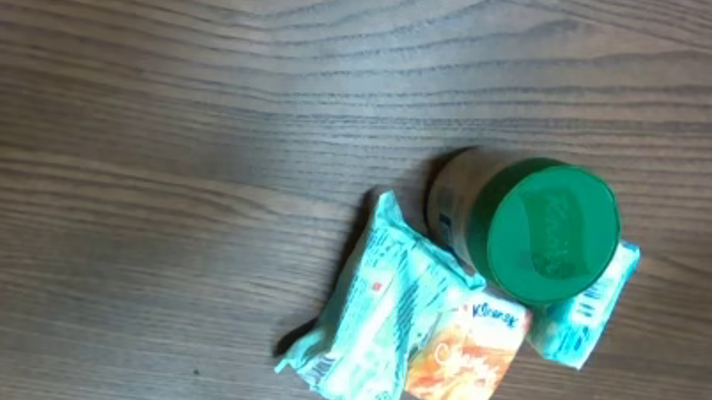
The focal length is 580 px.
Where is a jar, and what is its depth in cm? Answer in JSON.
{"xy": [546, 223], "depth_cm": 25.7}
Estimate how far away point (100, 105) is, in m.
0.30
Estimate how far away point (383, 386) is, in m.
0.34
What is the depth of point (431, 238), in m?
0.34
